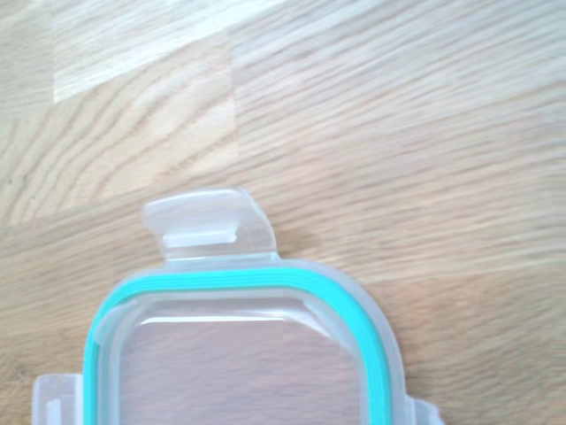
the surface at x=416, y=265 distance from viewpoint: 0.15 metres
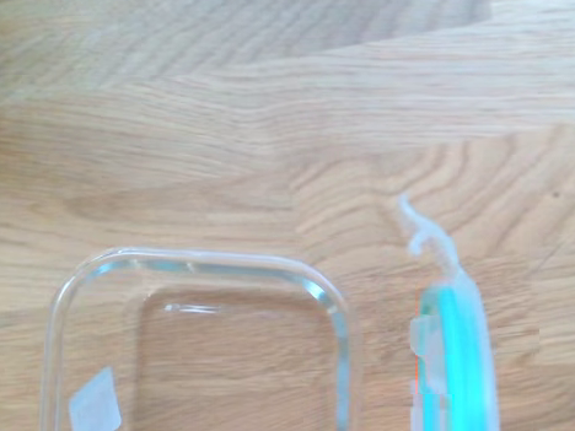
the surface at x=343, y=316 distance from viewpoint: 0.33 metres
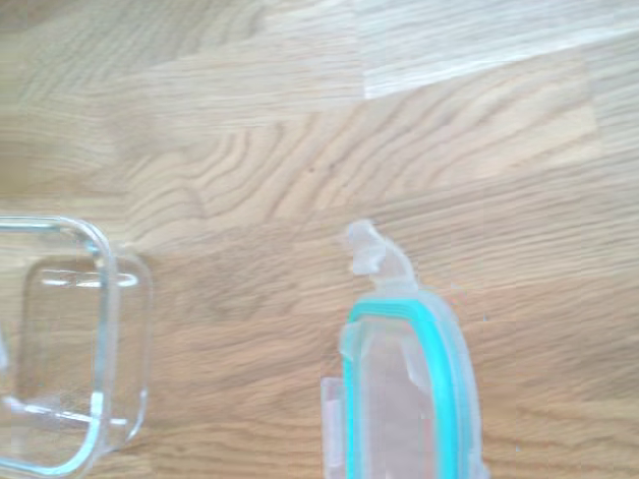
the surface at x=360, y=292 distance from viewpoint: 0.29 metres
